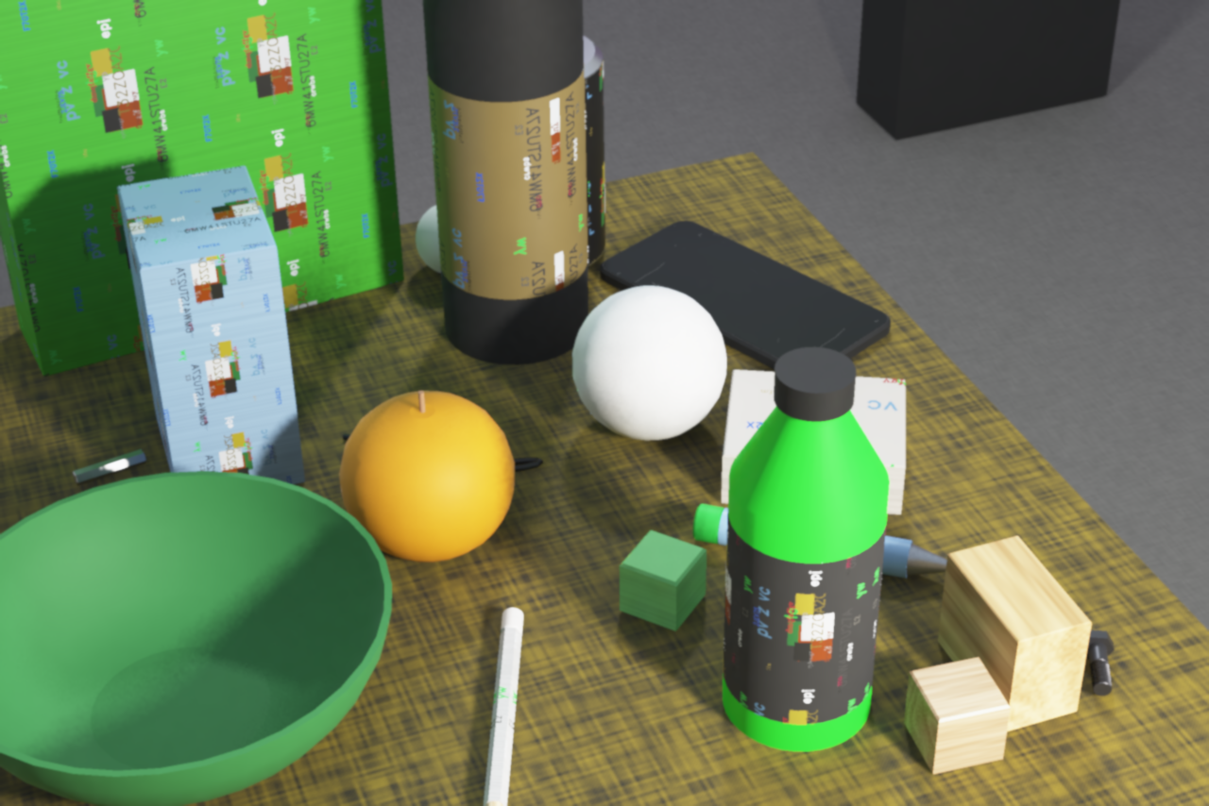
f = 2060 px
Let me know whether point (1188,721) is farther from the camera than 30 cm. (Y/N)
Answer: Y
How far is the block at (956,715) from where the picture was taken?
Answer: About 80.3 cm
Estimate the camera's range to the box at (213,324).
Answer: About 91.2 cm
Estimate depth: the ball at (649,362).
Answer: About 95.3 cm
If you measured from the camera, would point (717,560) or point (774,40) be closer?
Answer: Point (717,560)
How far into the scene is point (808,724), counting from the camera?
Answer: About 82.1 cm
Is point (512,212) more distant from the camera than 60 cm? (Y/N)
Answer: Y
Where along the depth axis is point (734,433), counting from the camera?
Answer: About 95.7 cm
